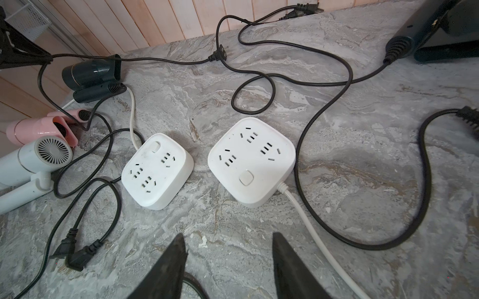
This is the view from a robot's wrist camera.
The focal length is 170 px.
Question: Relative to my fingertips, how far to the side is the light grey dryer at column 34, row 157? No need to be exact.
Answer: 376mm to the left to line up with the light grey dryer at column 34, row 157.

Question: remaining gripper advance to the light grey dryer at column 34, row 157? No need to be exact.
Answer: About 211mm.

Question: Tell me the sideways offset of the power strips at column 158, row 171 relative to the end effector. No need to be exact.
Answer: From here, 110mm to the left.

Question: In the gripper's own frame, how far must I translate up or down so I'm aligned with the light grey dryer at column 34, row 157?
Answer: The gripper's vertical error to the light grey dryer at column 34, row 157, expressed in its own frame, is 72mm down.

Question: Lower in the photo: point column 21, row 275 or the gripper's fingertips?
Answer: Point column 21, row 275 is lower in the photo.

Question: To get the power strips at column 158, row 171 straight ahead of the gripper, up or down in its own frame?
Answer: In gripper coordinates, pointing straight at the power strips at column 158, row 171 requires the gripper to move down.

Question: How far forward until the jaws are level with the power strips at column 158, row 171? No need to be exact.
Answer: 148mm more.

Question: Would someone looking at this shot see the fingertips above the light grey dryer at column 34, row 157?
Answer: No.

